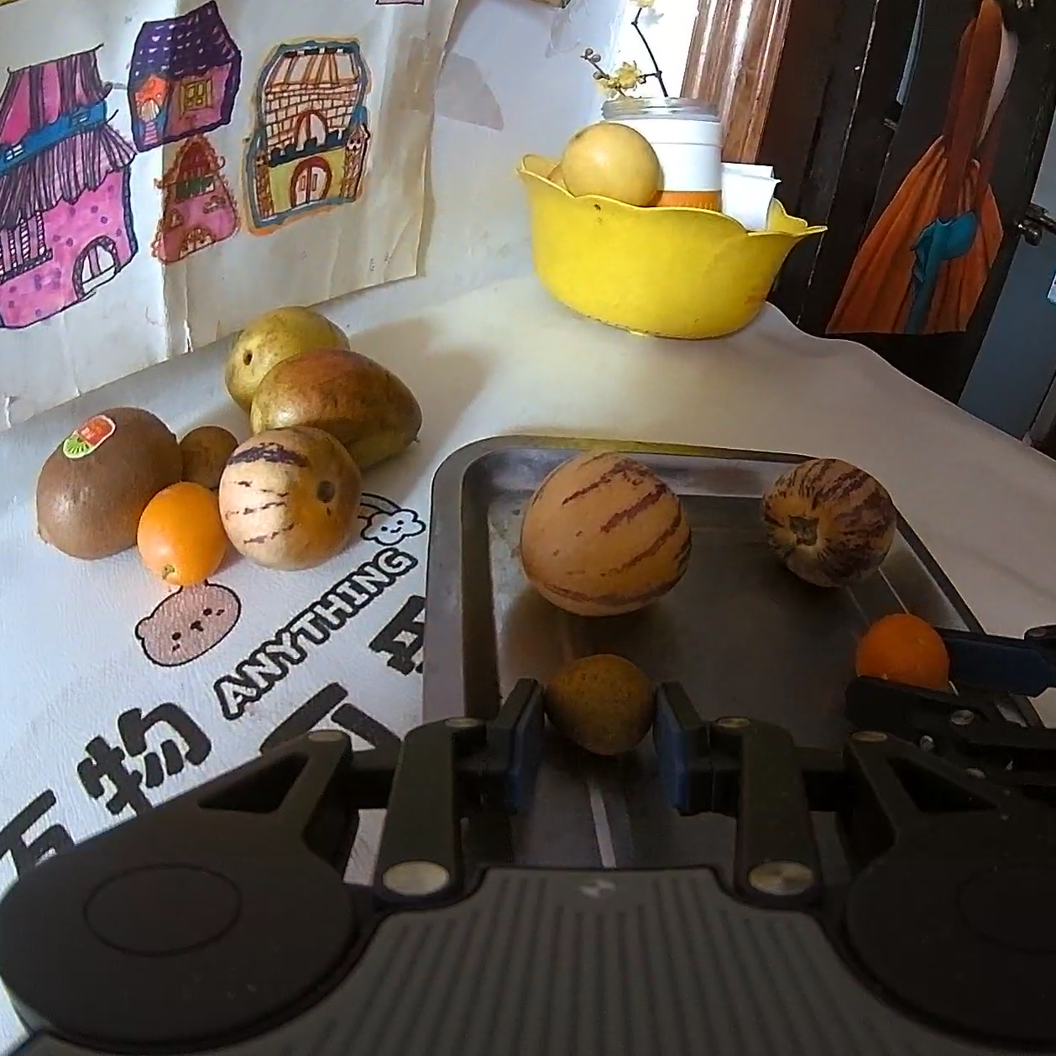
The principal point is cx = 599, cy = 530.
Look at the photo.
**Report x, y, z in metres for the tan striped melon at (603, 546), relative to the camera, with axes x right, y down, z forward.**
[0.002, 0.000, 0.177]

